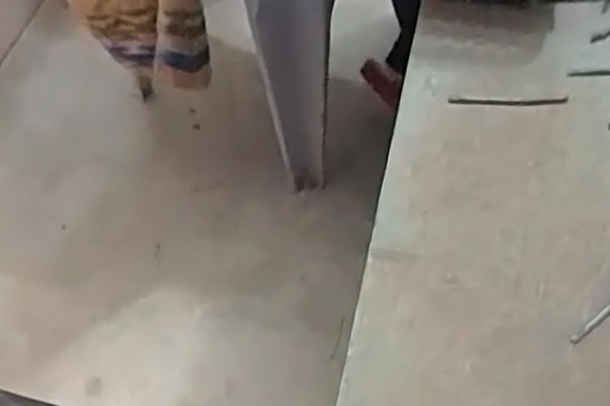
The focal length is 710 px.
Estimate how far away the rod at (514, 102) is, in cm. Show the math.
Opposite edges: (448, 102), (568, 101)
Physical size ≈ 9.9 cm
Size in pixels = √((568 - 448)² + (102 - 101)²) = 120 px
Depth = focal length · physical size / size in pixels = 710 · 9.9 / 120 = 58.6 cm
